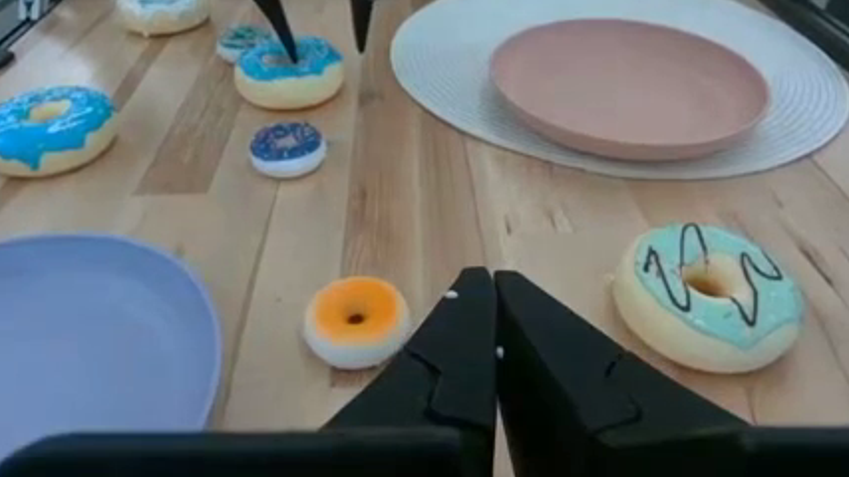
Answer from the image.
> Where does the orange donut near (358, 311) lie vertically with respect to the gripper's line of approach, according to the wrist camera? [millimetres]
106 mm down
> I need to line up with the orange donut near (358, 311). How far sideways? [millimetres]
43 mm to the left
> What's the range from the camera to the blue-iced donut near (279, 82)? [millimetres]
465 mm
